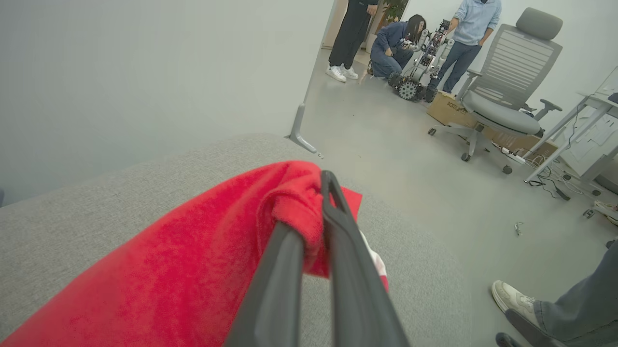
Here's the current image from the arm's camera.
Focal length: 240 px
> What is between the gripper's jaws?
A piece of red cloth is between the gripper's jaws.
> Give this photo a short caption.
Gripper holding red fabric in an office
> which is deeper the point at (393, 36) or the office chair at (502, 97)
the point at (393, 36)
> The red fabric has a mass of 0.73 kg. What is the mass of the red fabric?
The red fabric has a mass of 0.73 kg.
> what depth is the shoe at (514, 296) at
0.75 m
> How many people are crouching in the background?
One person
